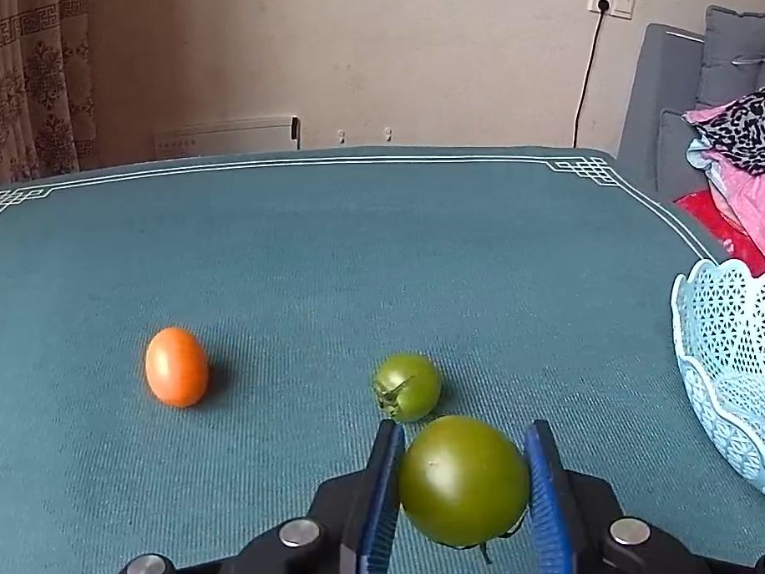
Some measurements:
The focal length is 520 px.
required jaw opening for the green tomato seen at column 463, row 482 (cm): 2.9
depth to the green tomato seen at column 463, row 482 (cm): 10.2
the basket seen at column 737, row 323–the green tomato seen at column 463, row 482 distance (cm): 30.7
